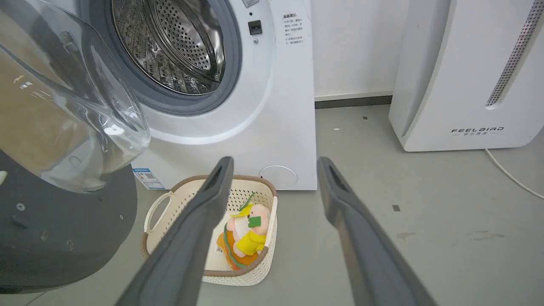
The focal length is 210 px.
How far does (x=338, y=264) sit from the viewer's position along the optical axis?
1.642 feet

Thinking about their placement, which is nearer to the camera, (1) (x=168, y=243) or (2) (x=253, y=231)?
(1) (x=168, y=243)

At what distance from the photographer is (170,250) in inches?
2.48

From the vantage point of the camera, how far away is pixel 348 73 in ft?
2.919

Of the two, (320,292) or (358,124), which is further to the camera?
(358,124)

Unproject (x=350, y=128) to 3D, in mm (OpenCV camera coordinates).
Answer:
(335, -95, 880)

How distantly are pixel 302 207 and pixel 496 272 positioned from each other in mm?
460

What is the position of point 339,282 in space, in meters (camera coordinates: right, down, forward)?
(0.156, 0.301, 0.474)

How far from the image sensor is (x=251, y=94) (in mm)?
461

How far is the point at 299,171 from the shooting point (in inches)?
23.03

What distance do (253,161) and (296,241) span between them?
0.244m

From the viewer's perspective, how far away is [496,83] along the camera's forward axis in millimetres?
495

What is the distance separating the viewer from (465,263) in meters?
0.452

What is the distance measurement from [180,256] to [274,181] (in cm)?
56.6

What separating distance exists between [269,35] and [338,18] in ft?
1.765

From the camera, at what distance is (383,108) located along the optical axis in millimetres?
946

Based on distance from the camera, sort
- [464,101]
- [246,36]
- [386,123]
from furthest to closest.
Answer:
[386,123] > [464,101] > [246,36]

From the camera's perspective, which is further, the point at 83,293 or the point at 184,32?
the point at 184,32

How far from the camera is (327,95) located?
0.968 m

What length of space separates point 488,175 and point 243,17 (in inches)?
31.49

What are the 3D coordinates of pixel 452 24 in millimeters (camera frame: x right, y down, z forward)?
(389, -272, 428)

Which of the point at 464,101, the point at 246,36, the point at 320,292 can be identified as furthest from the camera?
the point at 464,101

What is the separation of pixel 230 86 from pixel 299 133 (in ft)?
0.615
